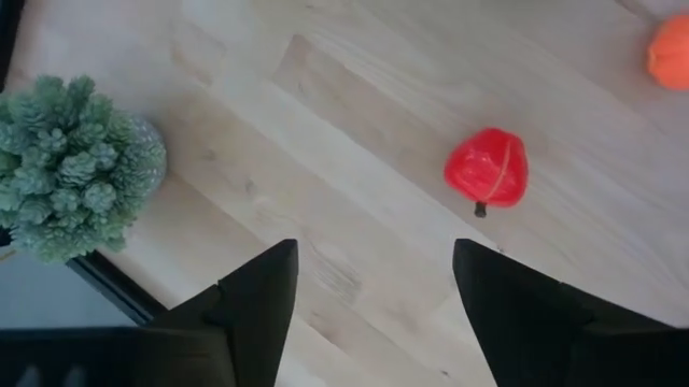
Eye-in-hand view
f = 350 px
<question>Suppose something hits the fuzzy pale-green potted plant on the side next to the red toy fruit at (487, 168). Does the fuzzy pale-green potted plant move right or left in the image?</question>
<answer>Left</answer>
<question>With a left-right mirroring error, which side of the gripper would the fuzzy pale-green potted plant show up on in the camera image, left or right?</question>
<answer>Right</answer>
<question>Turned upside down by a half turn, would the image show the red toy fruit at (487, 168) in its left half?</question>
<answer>Yes</answer>
